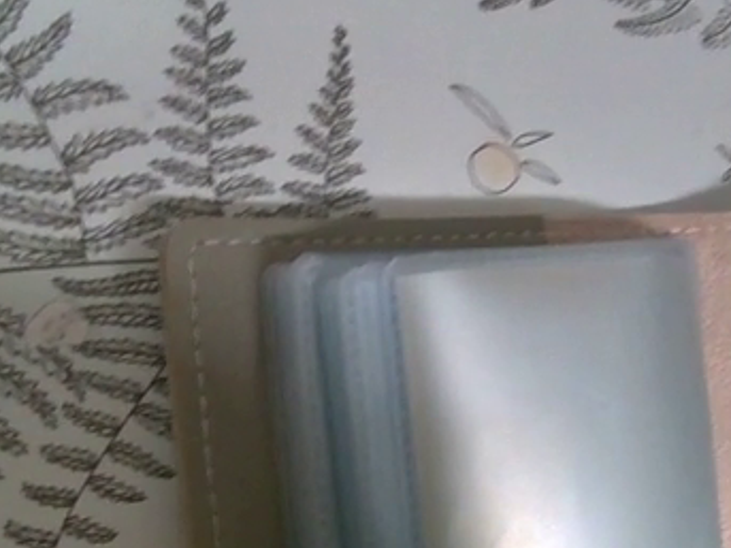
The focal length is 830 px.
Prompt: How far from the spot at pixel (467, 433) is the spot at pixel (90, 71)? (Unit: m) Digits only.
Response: 0.067

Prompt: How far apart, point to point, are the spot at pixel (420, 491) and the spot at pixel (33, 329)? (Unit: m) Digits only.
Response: 0.053

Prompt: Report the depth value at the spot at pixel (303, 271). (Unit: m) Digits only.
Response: 0.109

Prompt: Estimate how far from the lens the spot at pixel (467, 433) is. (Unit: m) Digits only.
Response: 0.106

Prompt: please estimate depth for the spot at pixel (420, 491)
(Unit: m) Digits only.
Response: 0.104

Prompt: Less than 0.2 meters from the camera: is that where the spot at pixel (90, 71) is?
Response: yes

